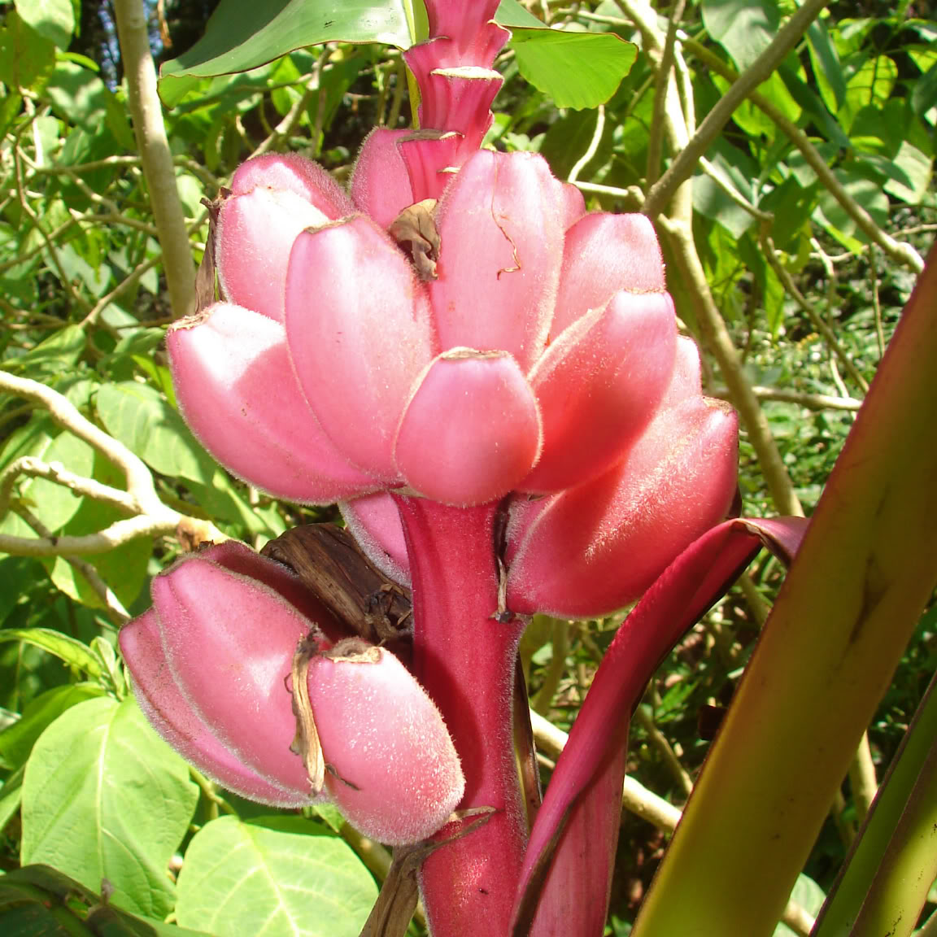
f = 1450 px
Which one's further back, the broad green leaf at (x=108, y=802) or the flower stalk at (x=466, y=708)?

The broad green leaf, I'd say.

How far is the point at (x=373, y=385) from me, looking through this camera (millimetres)? Roughly is fine.

Looks like 319 mm.

Estimate the true distance between the broad green leaf at (x=108, y=802) and the flower stalk at (x=466, y=708). In millimetres, please. Roughly is fine.

Around 263 mm, point to point.

Quick one: depth of the point at (x=412, y=651) (millimetres)? Roughly is fine.

349 mm from the camera.

Please tell me the depth of the point at (x=933, y=279) as seen from the camera. In millimetres, please. Roughly is fine.

I'd say 266 mm.

Checking: how far is the point at (x=701, y=485) from my camera right now (millimetres)? Roughly is fine.

The depth is 335 mm.

what is distance between the point at (x=701, y=485) and the point at (x=373, y=385)
In millimetres, please. Roughly is fine.

approx 80 mm

Checking: how far is the point at (x=412, y=651) from the point at (x=933, y=279) (millimetres)? Roughly is fine.

Just about 151 mm.

